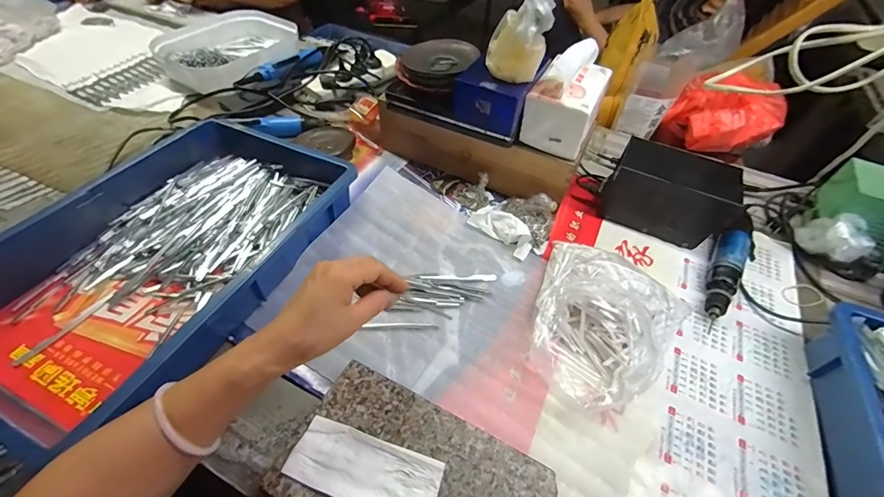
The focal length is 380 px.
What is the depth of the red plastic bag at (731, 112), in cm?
71.1
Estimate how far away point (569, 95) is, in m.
0.494
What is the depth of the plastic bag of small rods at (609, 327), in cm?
44.5
